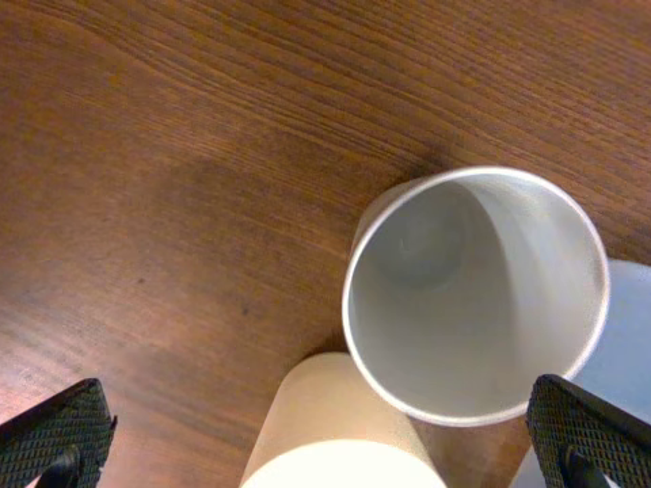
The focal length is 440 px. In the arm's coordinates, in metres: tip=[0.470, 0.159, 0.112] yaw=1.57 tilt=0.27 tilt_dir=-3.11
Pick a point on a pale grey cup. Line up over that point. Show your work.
Pale grey cup: pixel (475, 305)
Where the gripper would land: (325, 267)
Offset right in the image: about 0.064 m
Offset up in the image: about -0.008 m
Image right, in the arm's axes = (cos(yaw), sin(yaw)) = (cos(1.57), sin(1.57)) = (0.001, 1.000)
Image up, in the arm's axes = (-sin(yaw), cos(yaw)) = (-1.000, 0.001)
Move = offset right * image right + offset up * image up = 0.064 * (0.001, 1.000) + (-0.008) * (-1.000, 0.001) = (0.008, 0.064) m
New position = tip + move = (0.470, 0.159) + (0.008, 0.064) = (0.478, 0.223) m
Distance to move = sqrt(0.008^2 + 0.064^2) = 0.064 m
Lined up already (within 0.02 m)? 0.064 >= 0.02, so no
